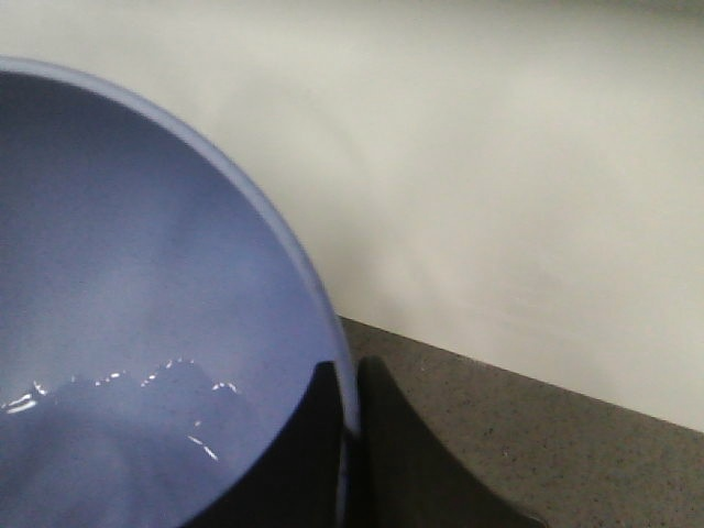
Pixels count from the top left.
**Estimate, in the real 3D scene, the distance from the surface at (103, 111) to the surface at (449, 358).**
I'd say 347 millimetres.

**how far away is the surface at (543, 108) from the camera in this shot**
306 millimetres, roughly.

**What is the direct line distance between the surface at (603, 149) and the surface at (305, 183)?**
Around 192 millimetres.

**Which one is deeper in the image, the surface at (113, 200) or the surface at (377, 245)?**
The surface at (377, 245) is further.

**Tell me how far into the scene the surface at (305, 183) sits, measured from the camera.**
Somewhere near 382 millimetres.

